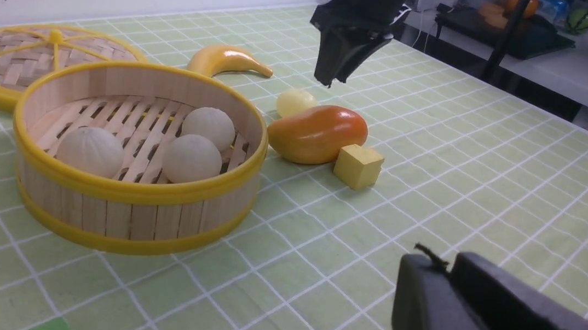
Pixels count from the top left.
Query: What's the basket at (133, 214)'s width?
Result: roughly 20.0 centimetres
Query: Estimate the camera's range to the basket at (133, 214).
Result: roughly 37.0 centimetres
